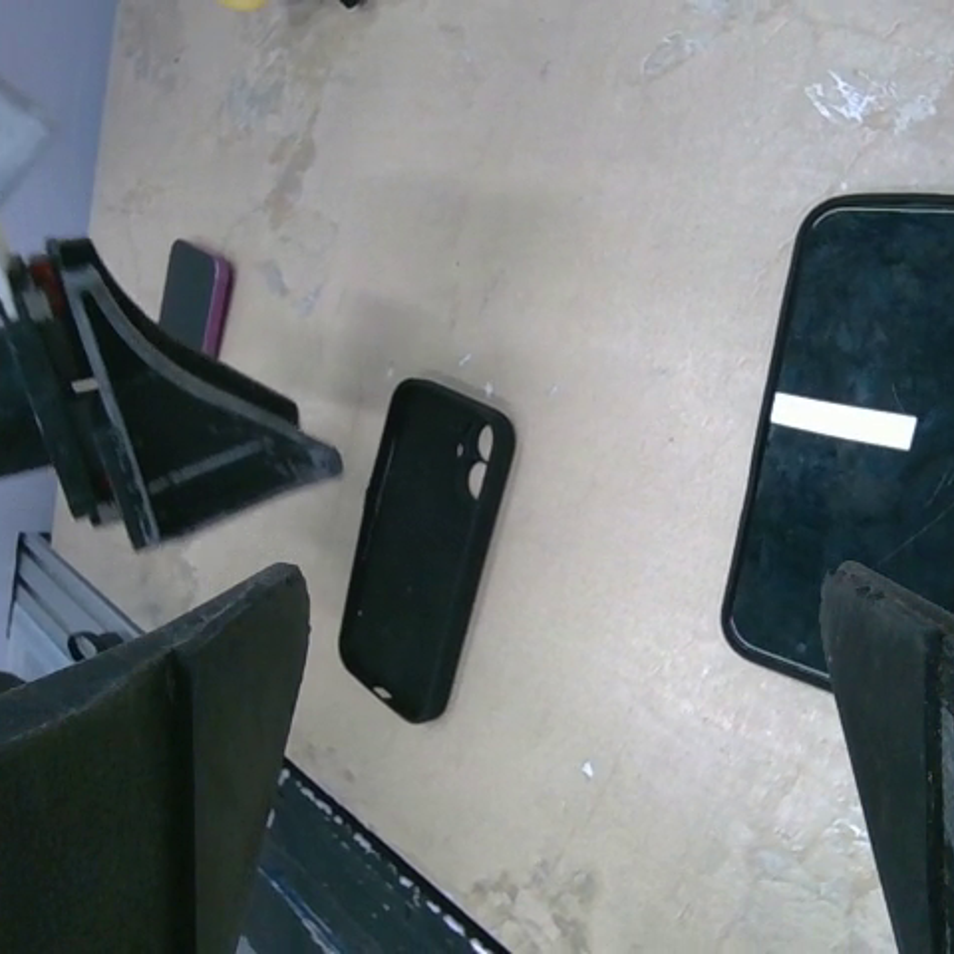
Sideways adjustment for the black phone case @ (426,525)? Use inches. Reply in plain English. It's 2.6 in to the left.
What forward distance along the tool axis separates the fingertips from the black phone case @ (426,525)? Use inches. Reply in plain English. I'd say 6.2 in.
